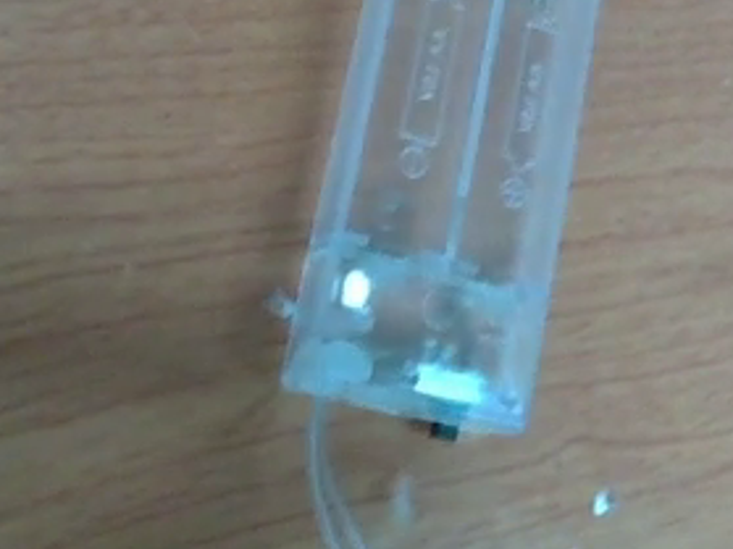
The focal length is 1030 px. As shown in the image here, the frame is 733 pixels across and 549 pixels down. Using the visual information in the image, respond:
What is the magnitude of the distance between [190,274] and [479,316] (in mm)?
40

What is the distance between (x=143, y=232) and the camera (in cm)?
13.8

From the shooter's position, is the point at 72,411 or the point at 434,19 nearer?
the point at 72,411

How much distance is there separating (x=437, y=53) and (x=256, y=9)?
0.03 m

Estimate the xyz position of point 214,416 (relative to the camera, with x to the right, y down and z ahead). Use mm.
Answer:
(-20, 18, 136)

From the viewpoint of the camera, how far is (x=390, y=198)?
146 mm

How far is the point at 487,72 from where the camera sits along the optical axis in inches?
6.07

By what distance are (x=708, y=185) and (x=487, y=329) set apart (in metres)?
0.05

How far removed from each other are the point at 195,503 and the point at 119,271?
31 mm

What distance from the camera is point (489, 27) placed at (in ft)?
0.51

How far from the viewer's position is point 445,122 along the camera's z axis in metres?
0.15

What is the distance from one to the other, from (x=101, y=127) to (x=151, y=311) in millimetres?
26

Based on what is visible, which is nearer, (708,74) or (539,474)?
(539,474)

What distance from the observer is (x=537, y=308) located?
14.9 centimetres

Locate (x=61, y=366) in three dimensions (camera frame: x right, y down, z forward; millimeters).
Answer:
(-38, 11, 132)

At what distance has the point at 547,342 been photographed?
0.498 ft

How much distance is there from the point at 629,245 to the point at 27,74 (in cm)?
9.1

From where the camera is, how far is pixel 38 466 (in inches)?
5.07

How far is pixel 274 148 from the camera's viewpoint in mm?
146

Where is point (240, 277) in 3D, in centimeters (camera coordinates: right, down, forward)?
(-1.7, 0.0, 14.1)
